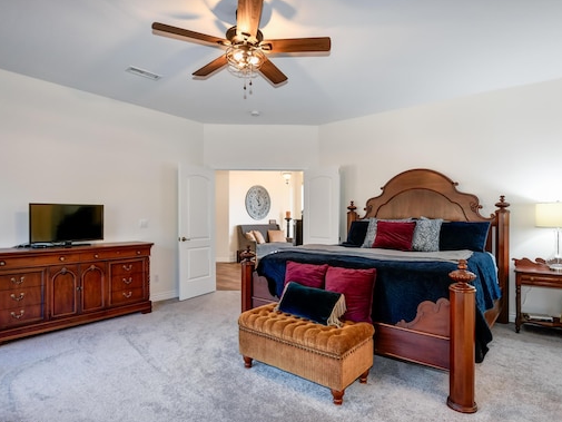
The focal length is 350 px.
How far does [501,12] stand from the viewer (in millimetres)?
2547

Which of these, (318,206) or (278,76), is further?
(318,206)

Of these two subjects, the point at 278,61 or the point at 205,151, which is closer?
the point at 278,61

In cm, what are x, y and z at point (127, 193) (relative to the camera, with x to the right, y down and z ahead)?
(-210, -24, 492)

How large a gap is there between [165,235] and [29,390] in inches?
116

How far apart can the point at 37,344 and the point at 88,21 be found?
2940mm

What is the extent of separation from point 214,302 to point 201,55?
3288 millimetres

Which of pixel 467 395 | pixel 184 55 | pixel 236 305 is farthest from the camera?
pixel 236 305

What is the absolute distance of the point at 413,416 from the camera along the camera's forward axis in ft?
7.03

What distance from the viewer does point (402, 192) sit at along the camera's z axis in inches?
192

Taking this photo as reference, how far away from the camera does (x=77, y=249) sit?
387 cm

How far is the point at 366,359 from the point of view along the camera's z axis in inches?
98.4

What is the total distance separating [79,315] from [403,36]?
4245 millimetres

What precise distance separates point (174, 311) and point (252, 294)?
163cm

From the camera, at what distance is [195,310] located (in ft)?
15.4

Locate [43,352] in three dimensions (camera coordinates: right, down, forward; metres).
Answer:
(-2.13, 1.27, 3.26)

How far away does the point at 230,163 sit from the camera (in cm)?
583

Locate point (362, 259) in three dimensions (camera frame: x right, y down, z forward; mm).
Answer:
(710, 427, 3057)

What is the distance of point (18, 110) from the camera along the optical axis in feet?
13.0

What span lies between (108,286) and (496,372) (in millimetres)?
3992

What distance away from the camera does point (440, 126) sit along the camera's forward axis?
464 cm

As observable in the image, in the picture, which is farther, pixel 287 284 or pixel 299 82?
pixel 299 82

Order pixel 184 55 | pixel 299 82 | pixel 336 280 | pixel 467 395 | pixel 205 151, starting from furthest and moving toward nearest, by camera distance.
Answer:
pixel 205 151, pixel 299 82, pixel 184 55, pixel 336 280, pixel 467 395
